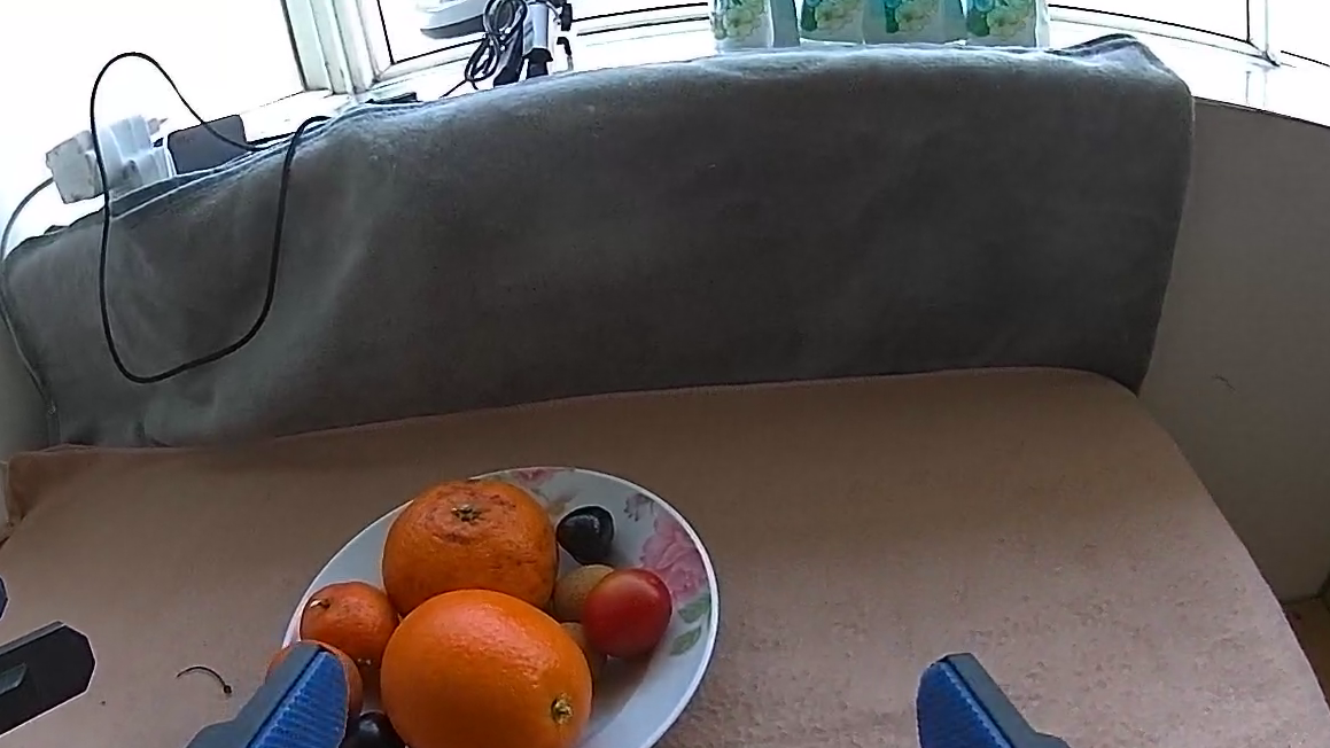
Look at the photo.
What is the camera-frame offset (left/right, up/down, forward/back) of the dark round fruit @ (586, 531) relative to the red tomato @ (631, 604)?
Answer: Left 1.8 centimeters, up 2.1 centimeters, forward 4.4 centimeters
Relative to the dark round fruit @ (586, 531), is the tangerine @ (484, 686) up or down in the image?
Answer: Down
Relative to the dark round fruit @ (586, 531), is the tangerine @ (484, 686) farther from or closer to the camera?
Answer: Closer
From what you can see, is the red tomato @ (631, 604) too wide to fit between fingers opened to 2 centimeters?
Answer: Yes
